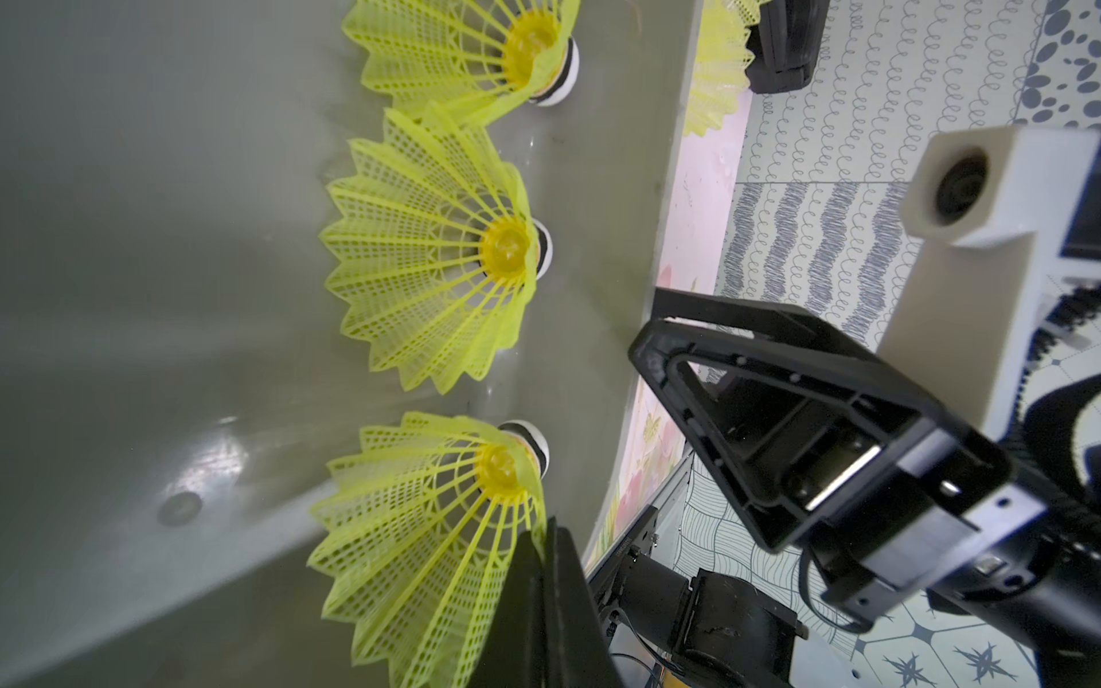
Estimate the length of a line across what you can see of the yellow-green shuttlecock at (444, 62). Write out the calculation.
Physical size ≈ 6.2 cm
Opposite edges: (366, 62), (566, 62)
Size in the image = 566 − 366 = 200 px
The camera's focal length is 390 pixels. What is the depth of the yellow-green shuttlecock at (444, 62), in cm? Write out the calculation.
Depth = focal length × physical size / size in the image = 390 × 6.2 / 200 = 12.1 cm
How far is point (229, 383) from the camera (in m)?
0.093
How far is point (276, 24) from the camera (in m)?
0.086
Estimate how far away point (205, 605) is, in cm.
9.8
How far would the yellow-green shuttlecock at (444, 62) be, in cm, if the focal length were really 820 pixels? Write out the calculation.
Depth = focal length × physical size / size in the image = 820 × 6.2 / 200 = 25.4 cm
